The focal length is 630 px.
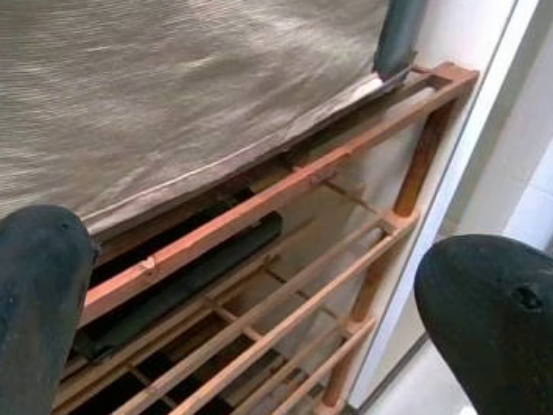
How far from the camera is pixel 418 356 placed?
106.9 cm

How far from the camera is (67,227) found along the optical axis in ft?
0.290

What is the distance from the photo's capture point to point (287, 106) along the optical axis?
14.82 inches

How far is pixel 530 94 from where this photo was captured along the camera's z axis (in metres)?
0.755

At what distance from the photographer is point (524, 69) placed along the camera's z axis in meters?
0.664

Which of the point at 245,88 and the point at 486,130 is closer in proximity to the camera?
the point at 245,88

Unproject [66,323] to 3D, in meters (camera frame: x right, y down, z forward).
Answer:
(-0.030, 0.017, 0.087)

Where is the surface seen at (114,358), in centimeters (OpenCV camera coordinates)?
(-13.0, 12.0, 48.5)

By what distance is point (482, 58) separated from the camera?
62.1 cm

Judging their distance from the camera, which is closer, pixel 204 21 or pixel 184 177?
pixel 204 21

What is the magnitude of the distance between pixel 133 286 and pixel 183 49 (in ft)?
0.395

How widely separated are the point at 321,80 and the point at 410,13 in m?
0.135

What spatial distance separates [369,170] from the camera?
718mm

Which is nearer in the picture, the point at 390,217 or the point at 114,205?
the point at 114,205

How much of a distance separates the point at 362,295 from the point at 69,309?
710 mm

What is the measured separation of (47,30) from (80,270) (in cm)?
16.0

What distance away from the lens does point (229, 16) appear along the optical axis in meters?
0.294

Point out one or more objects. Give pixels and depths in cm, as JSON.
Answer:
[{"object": "towel", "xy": [179, 3], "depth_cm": 26.4}, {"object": "rack", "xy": [228, 284], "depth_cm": 59.0}]
